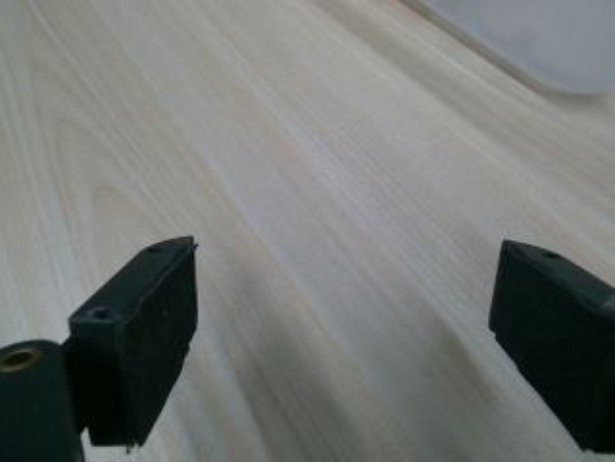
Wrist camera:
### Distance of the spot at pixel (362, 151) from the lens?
15.3 cm

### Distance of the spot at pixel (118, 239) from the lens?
14.1 cm

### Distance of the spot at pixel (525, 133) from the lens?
15.2 cm

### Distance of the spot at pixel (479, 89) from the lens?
16.4 cm

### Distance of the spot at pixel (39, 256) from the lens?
14.0 cm

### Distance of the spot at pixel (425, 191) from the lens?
14.3 cm

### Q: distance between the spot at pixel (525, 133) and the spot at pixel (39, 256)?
17.6 cm

